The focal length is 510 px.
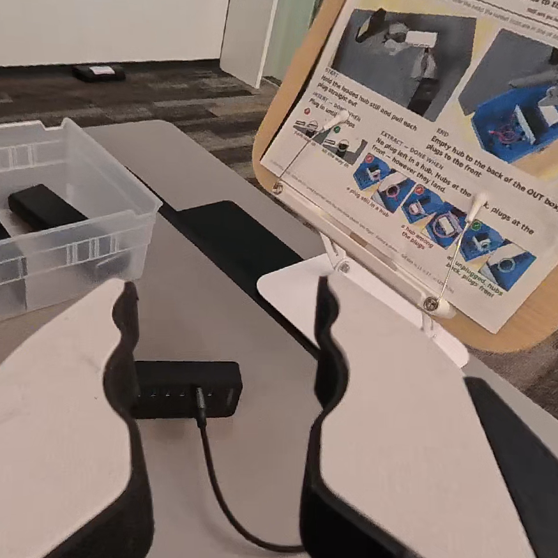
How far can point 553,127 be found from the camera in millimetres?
399

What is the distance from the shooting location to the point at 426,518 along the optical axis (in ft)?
0.22

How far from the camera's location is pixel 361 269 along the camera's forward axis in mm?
694

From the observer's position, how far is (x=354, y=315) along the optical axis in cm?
11.1

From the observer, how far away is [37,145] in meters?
0.60

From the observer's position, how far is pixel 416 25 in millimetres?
460

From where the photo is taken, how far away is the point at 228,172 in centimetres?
83.7
